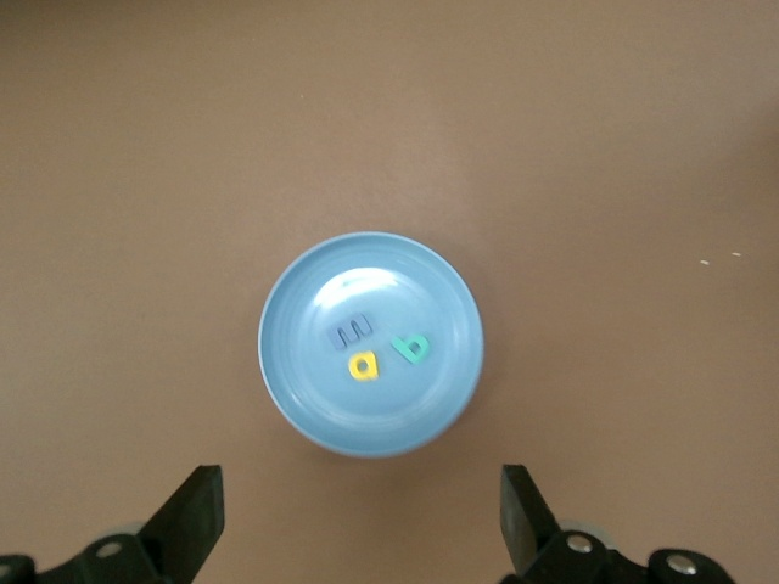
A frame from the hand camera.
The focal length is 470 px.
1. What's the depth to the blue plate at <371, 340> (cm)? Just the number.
43
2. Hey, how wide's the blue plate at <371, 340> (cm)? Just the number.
20
